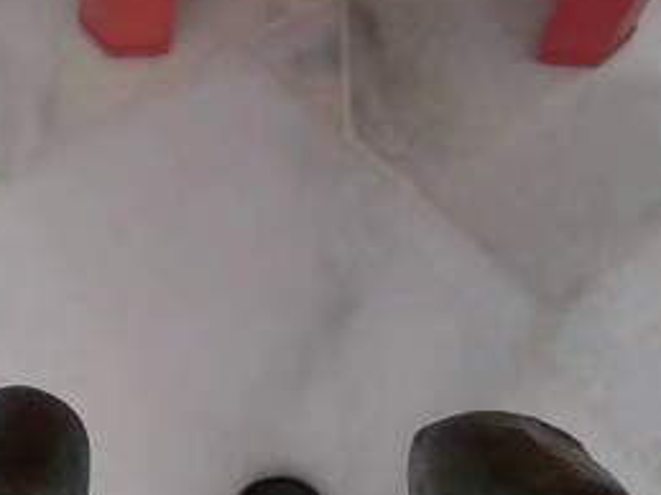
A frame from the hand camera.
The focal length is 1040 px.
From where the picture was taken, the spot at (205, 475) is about 624 millimetres away.
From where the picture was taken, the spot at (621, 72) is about 704 millimetres away.
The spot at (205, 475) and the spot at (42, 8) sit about 317 millimetres from each other.
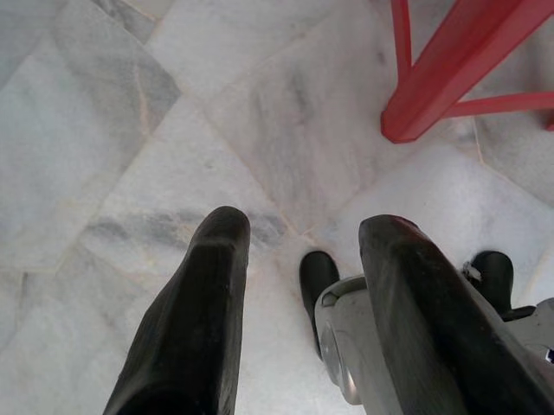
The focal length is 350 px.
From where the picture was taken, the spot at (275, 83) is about 676 millimetres away.
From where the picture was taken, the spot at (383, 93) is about 656 millimetres away.
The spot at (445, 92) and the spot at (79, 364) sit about 777 millimetres from each other.
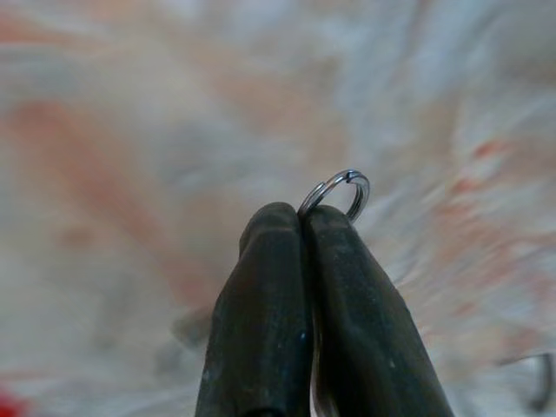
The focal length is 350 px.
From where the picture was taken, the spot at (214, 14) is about 122 millimetres away.
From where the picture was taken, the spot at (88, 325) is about 185 millimetres away.
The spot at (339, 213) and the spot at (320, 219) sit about 8 millimetres from each other.
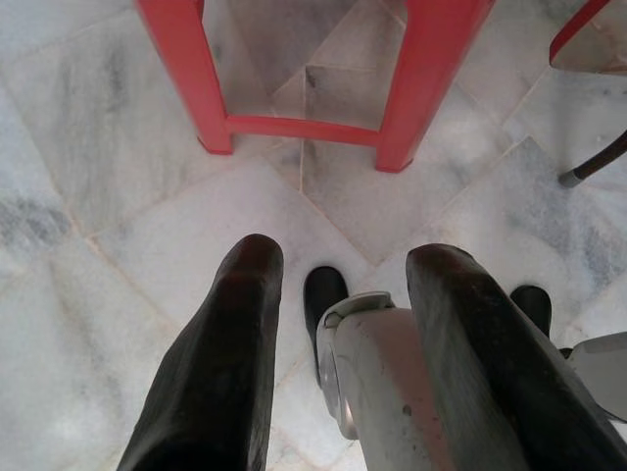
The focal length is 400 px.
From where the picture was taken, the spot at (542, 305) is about 621 millimetres away.
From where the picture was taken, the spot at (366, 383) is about 178 millimetres away.
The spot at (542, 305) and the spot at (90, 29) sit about 858 millimetres from each other.
